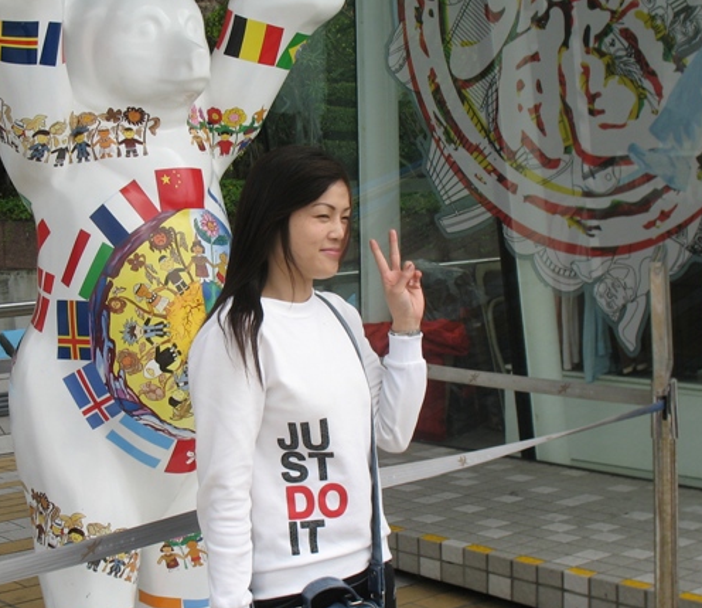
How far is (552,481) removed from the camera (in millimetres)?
5494

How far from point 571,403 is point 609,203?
917 millimetres

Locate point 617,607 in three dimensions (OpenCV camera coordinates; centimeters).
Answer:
(80, 91, 403)

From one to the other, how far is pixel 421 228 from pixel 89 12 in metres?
2.86

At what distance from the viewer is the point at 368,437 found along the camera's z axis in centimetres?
233

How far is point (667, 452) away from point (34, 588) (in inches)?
100

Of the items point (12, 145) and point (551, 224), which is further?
point (551, 224)

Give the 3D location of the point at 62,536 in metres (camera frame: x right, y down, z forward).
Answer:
(-0.74, 0.59, 3.45)

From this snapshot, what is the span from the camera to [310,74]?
6305 mm

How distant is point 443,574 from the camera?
4.57 meters

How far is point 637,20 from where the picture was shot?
537cm

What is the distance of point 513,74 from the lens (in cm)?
580

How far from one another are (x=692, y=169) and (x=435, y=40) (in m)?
1.34

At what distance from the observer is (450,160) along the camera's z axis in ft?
19.8

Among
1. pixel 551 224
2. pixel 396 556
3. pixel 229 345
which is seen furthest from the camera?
pixel 551 224

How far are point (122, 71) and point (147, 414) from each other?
884 millimetres

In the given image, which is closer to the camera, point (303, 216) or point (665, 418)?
point (303, 216)

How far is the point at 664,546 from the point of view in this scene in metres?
3.20

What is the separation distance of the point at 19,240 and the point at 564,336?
324 inches

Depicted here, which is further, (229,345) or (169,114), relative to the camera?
(169,114)

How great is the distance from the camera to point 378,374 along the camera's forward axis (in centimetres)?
242

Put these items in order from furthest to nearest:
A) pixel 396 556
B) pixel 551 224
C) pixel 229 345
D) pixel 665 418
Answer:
pixel 551 224 > pixel 396 556 > pixel 665 418 > pixel 229 345

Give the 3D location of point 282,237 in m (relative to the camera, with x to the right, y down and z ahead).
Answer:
(-0.12, -0.11, 2.29)
